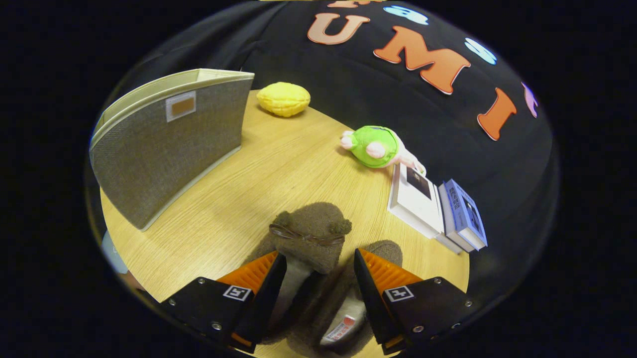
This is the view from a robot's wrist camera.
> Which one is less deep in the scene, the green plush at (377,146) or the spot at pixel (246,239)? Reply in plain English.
Looking at the green plush at (377,146) and the spot at pixel (246,239), what sits nearer the lens is the spot at pixel (246,239).
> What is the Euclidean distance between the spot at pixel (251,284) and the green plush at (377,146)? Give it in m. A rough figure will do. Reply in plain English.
In the real scene, the spot at pixel (251,284) and the green plush at (377,146) are separated by 0.35 m, point to point.
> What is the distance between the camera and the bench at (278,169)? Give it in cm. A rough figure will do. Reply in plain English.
Seen from the camera, the bench at (278,169) lies at a depth of 32 cm.
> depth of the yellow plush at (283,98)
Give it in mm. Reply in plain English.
The yellow plush at (283,98) appears at a camera distance of 397 mm.
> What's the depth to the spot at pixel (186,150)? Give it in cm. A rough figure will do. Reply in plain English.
The z-distance from the camera to the spot at pixel (186,150) is 16 cm.
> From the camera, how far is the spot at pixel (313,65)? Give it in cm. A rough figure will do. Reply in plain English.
The z-distance from the camera to the spot at pixel (313,65) is 58 cm.
